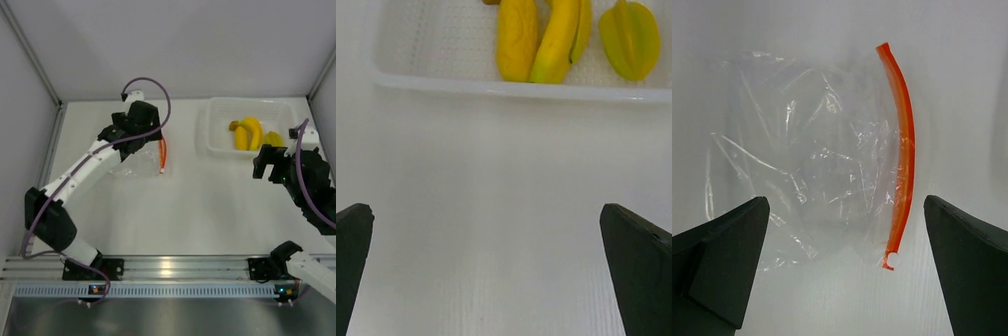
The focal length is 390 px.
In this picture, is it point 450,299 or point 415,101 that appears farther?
point 415,101

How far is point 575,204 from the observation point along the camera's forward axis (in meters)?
0.420

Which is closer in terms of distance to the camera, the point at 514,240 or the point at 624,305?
the point at 624,305

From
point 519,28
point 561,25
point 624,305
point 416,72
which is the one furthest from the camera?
point 416,72

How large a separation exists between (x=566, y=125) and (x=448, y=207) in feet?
0.534

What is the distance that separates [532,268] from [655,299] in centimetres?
31.0

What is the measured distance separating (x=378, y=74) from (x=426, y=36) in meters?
0.132

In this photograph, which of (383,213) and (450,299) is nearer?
(450,299)

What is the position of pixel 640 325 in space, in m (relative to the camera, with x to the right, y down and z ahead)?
(0.039, 0.045, 0.113)

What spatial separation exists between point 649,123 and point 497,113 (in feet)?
0.565

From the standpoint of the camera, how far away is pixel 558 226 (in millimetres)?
415

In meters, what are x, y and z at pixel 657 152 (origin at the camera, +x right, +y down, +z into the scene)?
(0.168, -0.018, 0.427)

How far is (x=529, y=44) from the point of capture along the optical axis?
428 mm

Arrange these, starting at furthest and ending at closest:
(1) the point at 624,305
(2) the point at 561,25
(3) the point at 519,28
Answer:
(3) the point at 519,28 → (2) the point at 561,25 → (1) the point at 624,305

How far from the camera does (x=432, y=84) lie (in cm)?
36.2

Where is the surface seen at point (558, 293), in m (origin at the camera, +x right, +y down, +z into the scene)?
(0.055, 0.126, 0.396)

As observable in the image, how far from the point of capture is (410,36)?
1.464 ft

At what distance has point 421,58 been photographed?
1.553ft

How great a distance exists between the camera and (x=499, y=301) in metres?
0.400

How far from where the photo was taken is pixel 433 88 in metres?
0.361

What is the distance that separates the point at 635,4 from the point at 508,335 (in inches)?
14.81

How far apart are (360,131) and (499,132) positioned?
17.1cm

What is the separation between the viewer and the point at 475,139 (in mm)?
452
